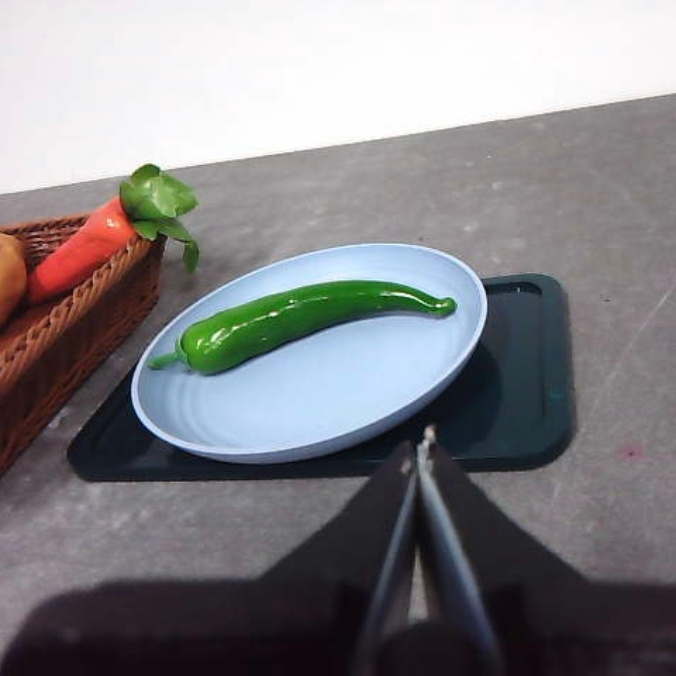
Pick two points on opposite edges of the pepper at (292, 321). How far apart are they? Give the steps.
Actual size ≈ 15.8 cm
Edges: (155, 356), (417, 290)
Size in pixels = sqrt((417 - 155)^2 + (356 - 290)^2) = 270 px
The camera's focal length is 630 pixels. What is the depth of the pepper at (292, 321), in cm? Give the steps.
Depth = focal length * actual size / size in pixels = 630 * 15.8 / 270 = 36.9 cm
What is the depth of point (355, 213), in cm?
56.7
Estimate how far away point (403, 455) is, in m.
0.120
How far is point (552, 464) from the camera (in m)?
0.281
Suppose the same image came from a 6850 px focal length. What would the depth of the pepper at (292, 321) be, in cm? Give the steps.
Depth = focal length * actual size / size in pixels = 6850 * 15.8 / 270 = 400.9 cm
